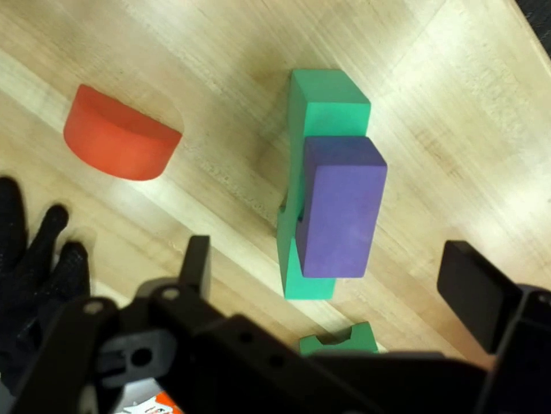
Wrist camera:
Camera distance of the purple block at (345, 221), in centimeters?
roughly 23.4 centimeters
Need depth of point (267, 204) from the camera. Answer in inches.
roughly 14.2 inches
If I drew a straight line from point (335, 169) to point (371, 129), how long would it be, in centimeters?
roughly 12.9 centimeters
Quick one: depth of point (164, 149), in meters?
roughly 0.301 meters
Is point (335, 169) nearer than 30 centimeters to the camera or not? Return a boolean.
true
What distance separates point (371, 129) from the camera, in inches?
roughly 13.0 inches
